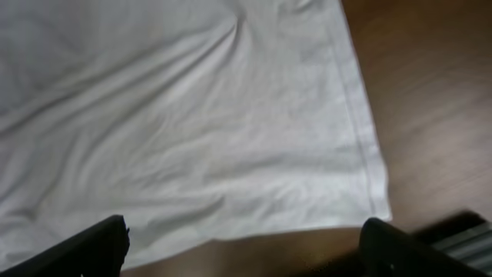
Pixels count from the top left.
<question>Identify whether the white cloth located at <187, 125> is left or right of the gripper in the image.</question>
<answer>left</answer>
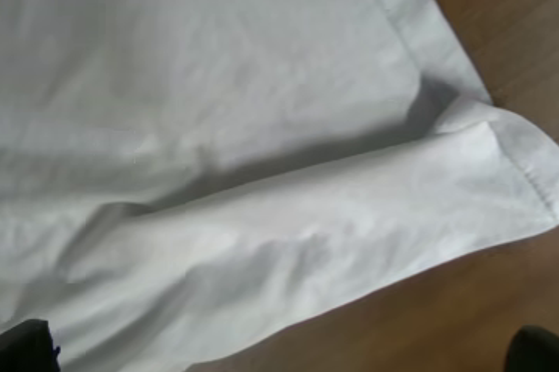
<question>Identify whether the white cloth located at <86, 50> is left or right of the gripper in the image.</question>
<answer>left</answer>
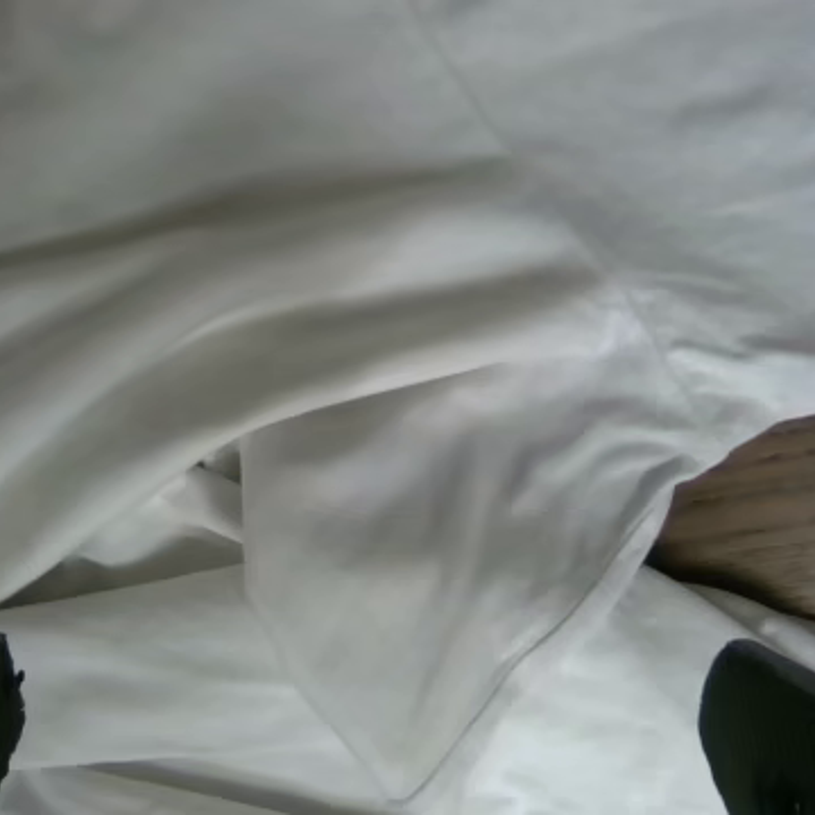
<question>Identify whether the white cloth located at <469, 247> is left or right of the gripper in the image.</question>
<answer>right</answer>
